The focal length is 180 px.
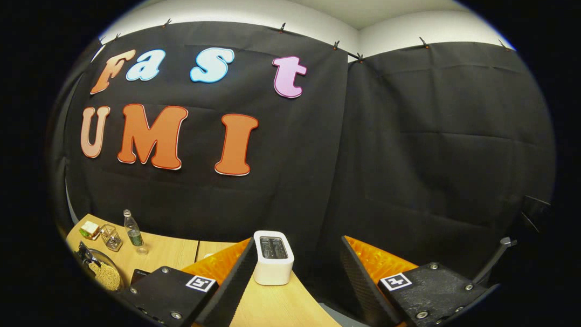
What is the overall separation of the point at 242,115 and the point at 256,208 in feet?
1.542

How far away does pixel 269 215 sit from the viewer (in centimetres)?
78.5

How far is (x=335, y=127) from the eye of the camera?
2.888 ft

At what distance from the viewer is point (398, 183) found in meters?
0.575

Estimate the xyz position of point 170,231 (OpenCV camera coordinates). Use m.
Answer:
(-0.592, 0.373, 0.627)

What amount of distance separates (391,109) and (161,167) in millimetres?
1043

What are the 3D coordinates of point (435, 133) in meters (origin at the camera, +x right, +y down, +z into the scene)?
(0.512, -0.123, 0.444)

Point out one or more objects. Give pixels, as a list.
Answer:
- pot [102,274]

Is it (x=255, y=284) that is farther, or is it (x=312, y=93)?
(x=312, y=93)

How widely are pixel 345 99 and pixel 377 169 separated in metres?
0.526

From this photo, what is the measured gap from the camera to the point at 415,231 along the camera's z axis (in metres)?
0.462

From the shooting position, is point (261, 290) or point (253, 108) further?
point (253, 108)

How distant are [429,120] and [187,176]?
991 mm

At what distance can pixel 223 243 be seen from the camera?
2.336 ft

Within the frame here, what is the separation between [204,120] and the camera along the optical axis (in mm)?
629

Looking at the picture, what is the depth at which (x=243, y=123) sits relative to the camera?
0.690 m

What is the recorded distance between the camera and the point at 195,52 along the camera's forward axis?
55.6 centimetres
